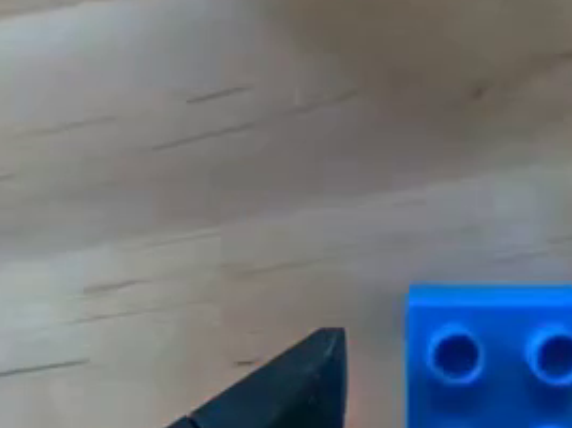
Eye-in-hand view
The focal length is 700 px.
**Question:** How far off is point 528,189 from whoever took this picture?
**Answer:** 0.124 metres.

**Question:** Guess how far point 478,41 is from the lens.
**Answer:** 0.126 metres.

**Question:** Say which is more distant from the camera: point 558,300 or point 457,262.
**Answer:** Point 457,262.

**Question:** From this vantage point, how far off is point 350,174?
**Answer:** 0.131 metres.

